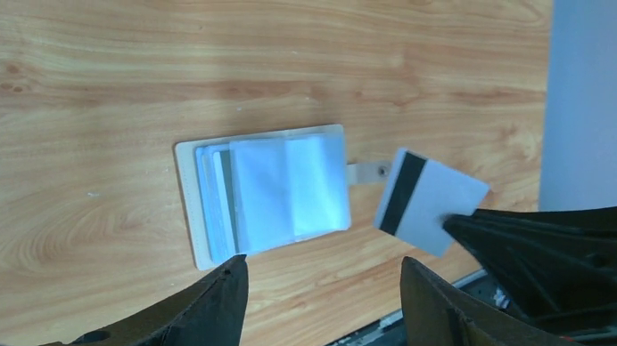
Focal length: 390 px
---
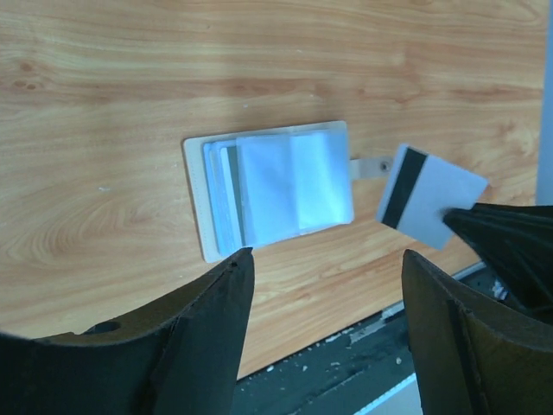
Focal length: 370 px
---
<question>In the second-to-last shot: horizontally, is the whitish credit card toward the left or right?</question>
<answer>right</answer>
